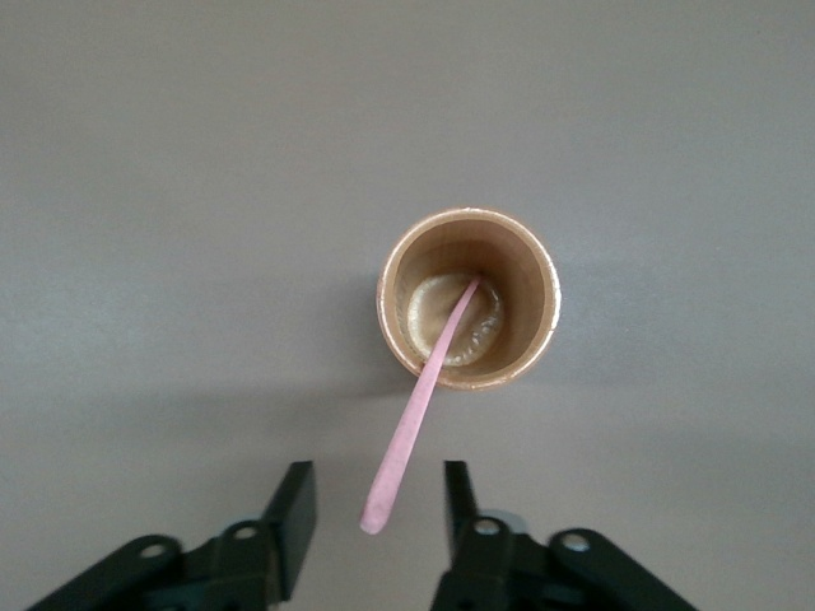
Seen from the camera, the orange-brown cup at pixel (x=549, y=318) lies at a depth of 202 mm.
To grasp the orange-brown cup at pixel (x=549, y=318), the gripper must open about 75 mm.
